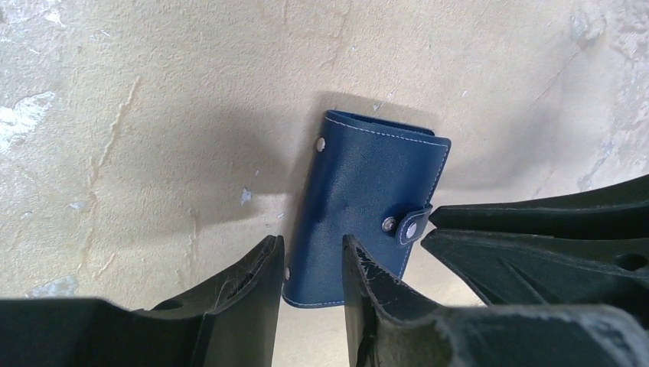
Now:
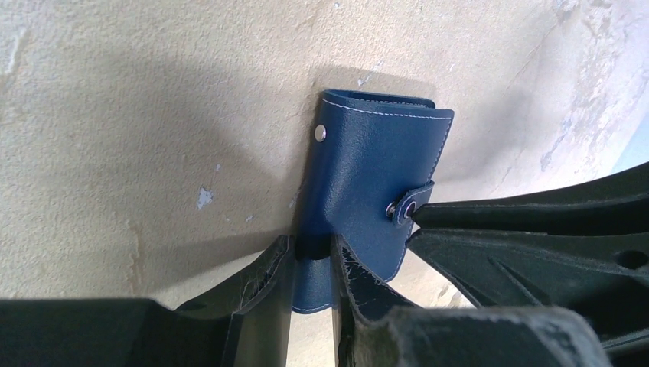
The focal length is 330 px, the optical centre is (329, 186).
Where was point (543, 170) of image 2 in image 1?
hidden
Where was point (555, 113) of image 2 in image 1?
[589, 136]
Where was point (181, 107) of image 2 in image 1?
[231, 126]
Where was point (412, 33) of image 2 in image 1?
[422, 66]
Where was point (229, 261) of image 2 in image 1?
hidden
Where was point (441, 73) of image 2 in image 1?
[454, 99]
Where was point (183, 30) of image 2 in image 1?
[235, 72]
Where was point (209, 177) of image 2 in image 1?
[250, 180]
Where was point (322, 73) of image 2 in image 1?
[342, 100]
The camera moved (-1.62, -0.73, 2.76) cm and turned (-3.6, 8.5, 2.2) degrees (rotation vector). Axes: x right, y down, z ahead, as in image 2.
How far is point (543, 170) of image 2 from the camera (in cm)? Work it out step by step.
Same point in image 1: hidden, so can't triangulate
Depth: about 34.2 cm
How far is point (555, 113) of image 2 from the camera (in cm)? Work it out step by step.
Same point in image 1: (589, 136)
Lens distortion: small
With the camera's turn undone = (589, 136) rotated by (3.6, -8.5, -2.2) degrees = (518, 112)
Disparity in x = 518 - 555 = -37 px
Pixels from centre = 518 - 329 = 189 px
Depth = (focal length * move right - pixels from centre * move ahead) / disparity = (330 * (-1.62) - 189 * 2.76) / (-37) = (-534.6 - 521.64) / (-37) = -1056.24 / (-37) = 28.5 cm
